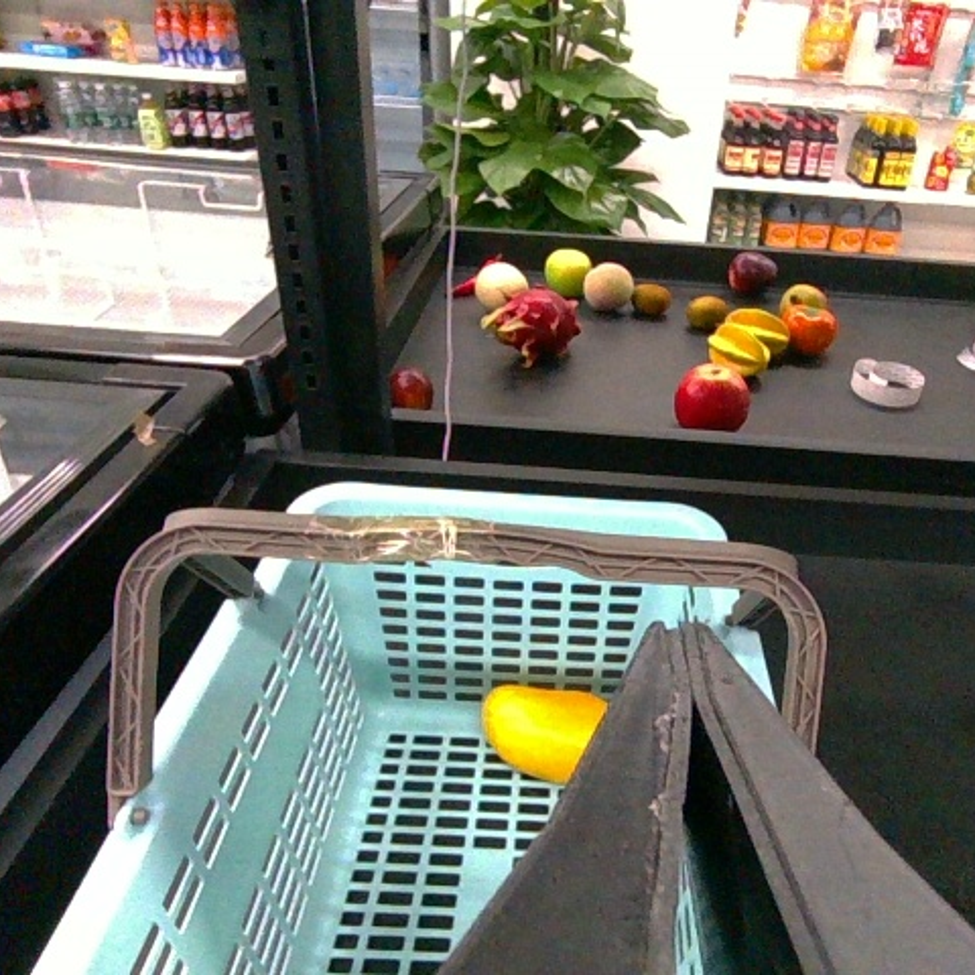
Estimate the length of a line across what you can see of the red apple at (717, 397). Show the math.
True size ≈ 9.5 cm
Edges: (675, 397), (750, 397)
Size in the image = 750 − 675 = 75 px
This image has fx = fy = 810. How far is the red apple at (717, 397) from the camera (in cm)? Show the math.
Distance = focal length × true size ÷ size in the image = 810 × 9.5 ÷ 75 = 102.6 cm
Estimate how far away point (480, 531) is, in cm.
31.6
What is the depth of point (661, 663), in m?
0.09
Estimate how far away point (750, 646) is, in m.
0.43
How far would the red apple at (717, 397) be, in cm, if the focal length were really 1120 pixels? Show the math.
Distance = focal length × true size ÷ size in the image = 1120 × 9.5 ÷ 75 = 141.9 cm
